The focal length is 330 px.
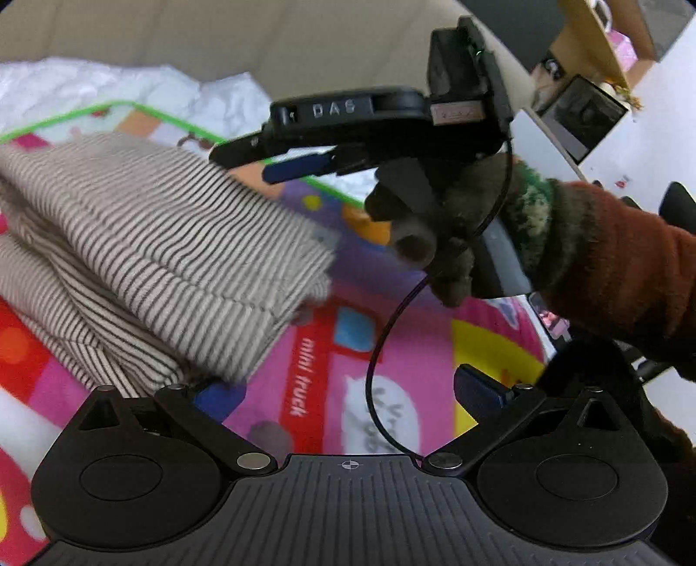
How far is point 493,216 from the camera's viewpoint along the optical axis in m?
0.17

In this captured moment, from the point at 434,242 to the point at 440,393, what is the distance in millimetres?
150

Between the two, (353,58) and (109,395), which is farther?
(353,58)

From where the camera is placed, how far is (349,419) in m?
0.22

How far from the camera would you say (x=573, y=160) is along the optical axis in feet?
3.76

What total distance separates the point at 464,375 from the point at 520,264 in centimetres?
10.6

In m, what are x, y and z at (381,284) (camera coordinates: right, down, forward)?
(0.032, -0.002, 0.318)

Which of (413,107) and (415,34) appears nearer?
(413,107)

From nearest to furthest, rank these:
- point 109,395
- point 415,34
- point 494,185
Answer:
point 109,395 < point 494,185 < point 415,34

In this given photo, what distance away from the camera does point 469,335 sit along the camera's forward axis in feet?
1.09

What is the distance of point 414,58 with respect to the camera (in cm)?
46.2

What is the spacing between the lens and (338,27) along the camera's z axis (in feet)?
1.29

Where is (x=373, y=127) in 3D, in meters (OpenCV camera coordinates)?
(0.013, -0.086, 0.162)

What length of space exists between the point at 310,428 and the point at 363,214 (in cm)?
23.8

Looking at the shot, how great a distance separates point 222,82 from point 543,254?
0.47 meters

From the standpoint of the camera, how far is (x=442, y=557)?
1.40 inches

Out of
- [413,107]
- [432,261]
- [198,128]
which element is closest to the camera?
[413,107]

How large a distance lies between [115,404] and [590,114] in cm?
173.5

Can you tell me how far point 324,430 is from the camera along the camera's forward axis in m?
0.20

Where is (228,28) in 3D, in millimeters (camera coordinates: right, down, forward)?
(-180, -385, 347)

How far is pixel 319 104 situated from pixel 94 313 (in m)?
0.15

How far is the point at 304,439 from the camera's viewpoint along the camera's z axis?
0.19 m

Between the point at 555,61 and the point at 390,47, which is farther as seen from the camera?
the point at 555,61
